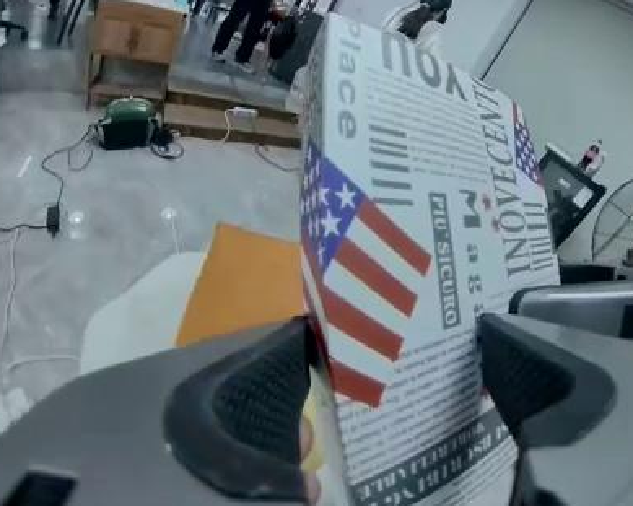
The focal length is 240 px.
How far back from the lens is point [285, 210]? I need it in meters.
1.42 metres.
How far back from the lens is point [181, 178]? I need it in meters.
1.29 metres.
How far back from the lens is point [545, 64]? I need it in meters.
0.96 metres.
